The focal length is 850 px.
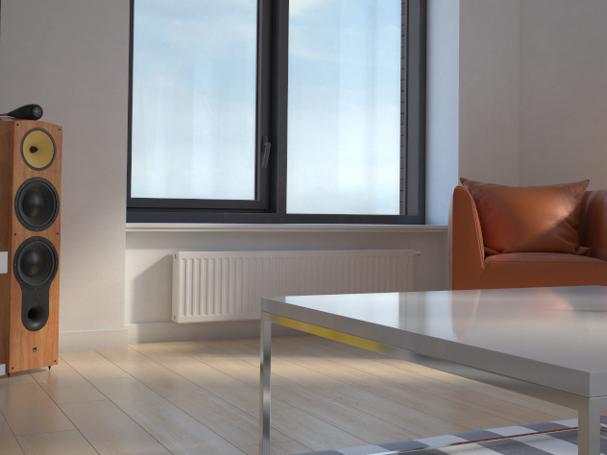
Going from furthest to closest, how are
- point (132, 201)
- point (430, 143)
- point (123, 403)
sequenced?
point (430, 143), point (132, 201), point (123, 403)

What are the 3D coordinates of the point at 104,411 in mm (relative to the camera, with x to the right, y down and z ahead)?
(-650, 599, 2816)

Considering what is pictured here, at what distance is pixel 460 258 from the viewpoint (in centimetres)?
391

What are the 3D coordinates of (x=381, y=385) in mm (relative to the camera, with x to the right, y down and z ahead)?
(300, 603, 3282)

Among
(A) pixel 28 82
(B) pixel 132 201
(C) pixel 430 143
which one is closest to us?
(A) pixel 28 82

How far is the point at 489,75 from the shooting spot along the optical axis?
505 cm

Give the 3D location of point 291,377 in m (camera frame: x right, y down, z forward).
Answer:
(-0.05, 0.60, 3.42)

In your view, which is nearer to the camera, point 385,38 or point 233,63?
point 233,63

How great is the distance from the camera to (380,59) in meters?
5.26

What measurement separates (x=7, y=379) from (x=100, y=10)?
1.78 metres

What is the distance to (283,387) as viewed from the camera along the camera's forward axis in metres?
3.23

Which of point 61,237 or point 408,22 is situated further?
point 408,22

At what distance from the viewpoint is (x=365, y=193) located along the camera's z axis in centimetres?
522

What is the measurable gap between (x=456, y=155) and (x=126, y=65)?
1.99 meters

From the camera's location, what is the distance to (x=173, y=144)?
15.4ft

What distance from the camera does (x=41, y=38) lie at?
12.9 feet

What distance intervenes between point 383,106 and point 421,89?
0.83ft

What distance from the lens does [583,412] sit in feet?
3.64

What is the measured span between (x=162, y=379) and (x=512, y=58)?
301cm

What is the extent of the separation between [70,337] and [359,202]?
1.99m

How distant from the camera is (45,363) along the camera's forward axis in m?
3.48

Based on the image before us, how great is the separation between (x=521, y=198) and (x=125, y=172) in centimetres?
196

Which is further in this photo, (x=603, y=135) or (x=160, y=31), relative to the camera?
(x=603, y=135)
